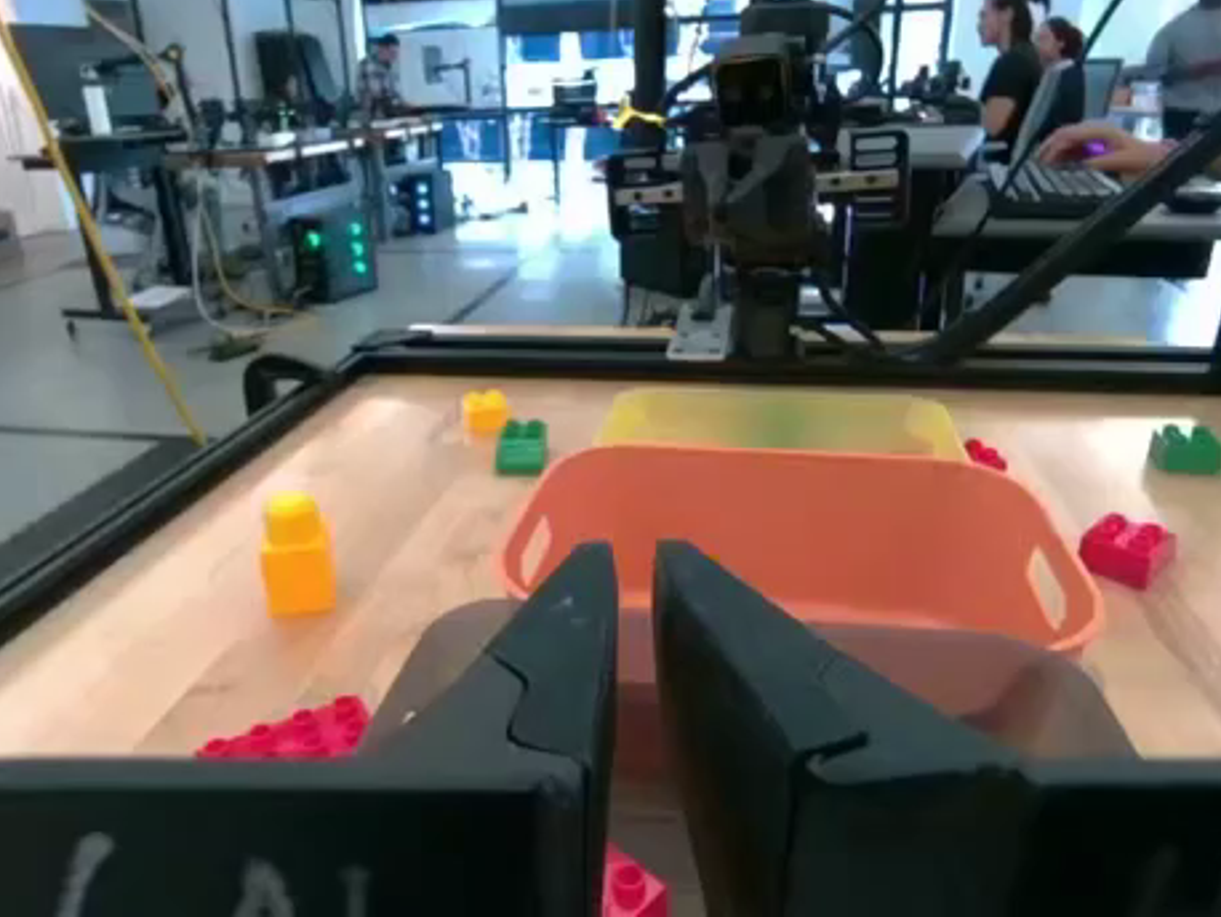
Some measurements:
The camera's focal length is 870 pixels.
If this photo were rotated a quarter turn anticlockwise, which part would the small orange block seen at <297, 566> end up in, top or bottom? bottom
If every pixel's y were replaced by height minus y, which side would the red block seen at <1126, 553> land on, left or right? right
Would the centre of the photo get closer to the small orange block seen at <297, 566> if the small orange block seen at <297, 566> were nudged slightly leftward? no
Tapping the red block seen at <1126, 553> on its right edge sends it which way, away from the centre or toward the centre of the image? toward the centre
